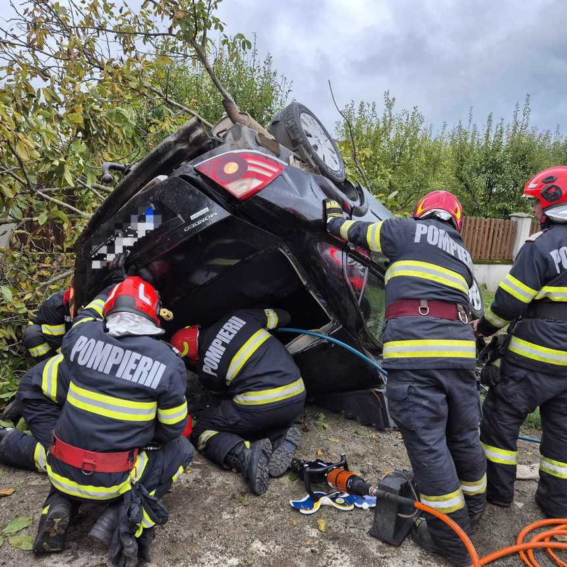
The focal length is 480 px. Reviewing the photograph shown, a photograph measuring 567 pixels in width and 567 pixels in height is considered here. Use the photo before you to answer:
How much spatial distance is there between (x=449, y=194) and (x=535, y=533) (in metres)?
1.82

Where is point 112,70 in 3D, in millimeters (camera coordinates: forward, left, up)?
(4496, 1605, 2000)

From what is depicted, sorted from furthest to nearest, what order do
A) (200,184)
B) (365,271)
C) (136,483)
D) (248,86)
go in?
(248,86) > (365,271) > (200,184) > (136,483)

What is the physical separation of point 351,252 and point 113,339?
4.87ft

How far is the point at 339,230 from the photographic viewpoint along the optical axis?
8.67ft

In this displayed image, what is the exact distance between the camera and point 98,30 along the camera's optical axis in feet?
15.1

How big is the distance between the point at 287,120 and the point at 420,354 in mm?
1906

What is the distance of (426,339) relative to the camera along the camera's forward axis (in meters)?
2.27

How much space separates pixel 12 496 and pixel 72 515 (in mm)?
539

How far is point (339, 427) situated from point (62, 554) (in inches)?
73.9

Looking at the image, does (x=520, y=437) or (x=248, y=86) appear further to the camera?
(x=248, y=86)

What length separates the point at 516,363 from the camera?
260cm

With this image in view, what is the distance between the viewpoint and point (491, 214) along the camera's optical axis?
48.8 ft

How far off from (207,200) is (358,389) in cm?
178

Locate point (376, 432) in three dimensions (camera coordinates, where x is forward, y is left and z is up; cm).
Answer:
(334, -64, -104)

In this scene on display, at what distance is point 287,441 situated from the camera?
2.92 metres

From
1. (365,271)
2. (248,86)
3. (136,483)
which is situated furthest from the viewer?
(248,86)

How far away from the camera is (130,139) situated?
14.7ft

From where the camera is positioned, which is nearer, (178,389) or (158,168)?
(178,389)

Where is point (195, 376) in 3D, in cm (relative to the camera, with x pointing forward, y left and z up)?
(399, 73, -77)

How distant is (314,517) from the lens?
2391mm

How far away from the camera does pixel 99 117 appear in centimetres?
387
